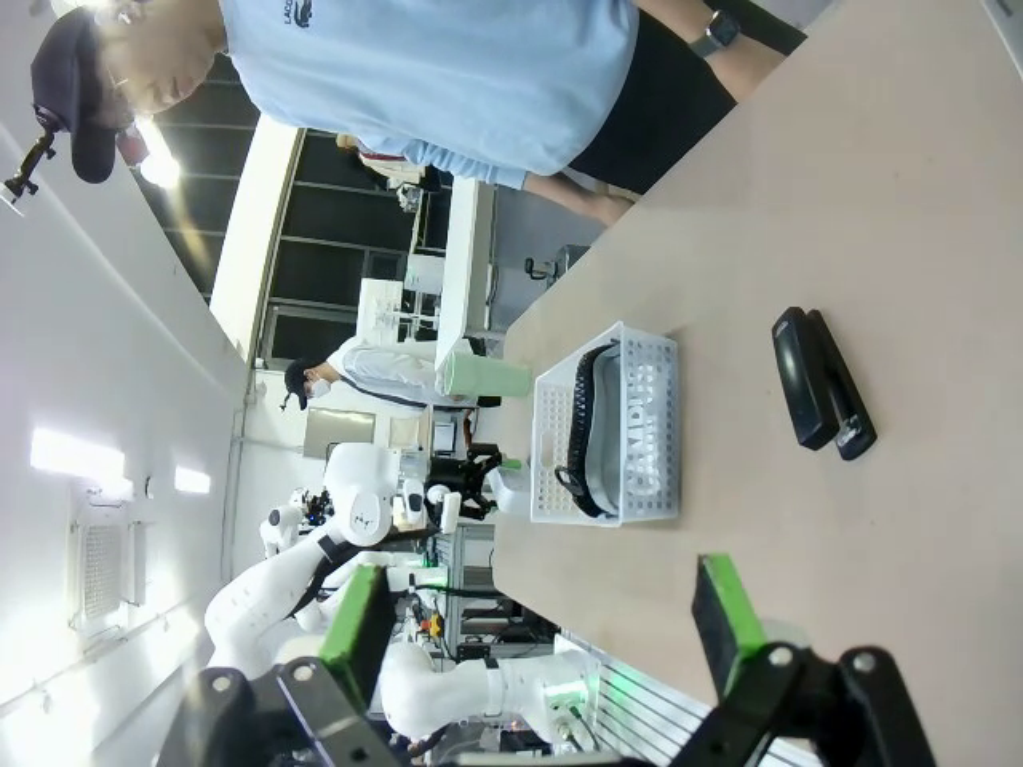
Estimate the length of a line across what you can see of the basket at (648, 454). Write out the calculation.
True size ~ 21.2 cm
Edges: (605, 333), (605, 526)
Apparent size = 526 - 333 = 193 px
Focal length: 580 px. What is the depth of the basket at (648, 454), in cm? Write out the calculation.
Distance from the camera = focal length * true size / apparent size = 580 * 21.2 / 193 = 63.7 cm
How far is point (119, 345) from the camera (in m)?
2.478
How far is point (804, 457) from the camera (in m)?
0.411
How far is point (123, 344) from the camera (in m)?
2.527
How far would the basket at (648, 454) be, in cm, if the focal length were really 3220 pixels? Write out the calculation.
Distance from the camera = focal length * true size / apparent size = 3220 * 21.2 / 193 = 353.7 cm
